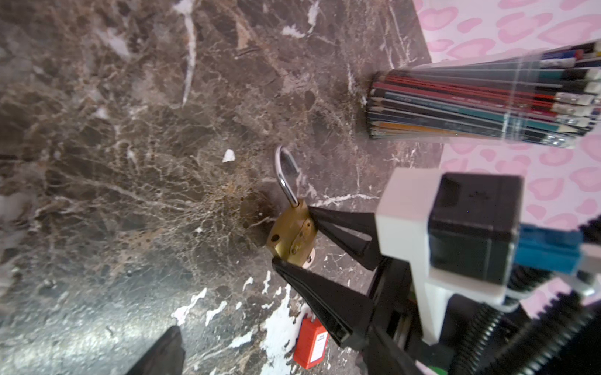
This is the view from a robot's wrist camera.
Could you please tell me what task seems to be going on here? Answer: A robot gripper seems to be picking up or placing a padlock on a marbled surface.
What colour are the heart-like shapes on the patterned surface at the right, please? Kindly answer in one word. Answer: Pink
i need the depth for the brass padlock at 287,242
I need it in cm. Digits only. Answer: 19.0
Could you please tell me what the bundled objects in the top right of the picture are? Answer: They are a bundle of pencils.
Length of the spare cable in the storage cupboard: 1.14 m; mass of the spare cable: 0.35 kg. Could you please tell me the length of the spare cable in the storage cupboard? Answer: The spare cable in the storage cupboard is 1.14 m long.
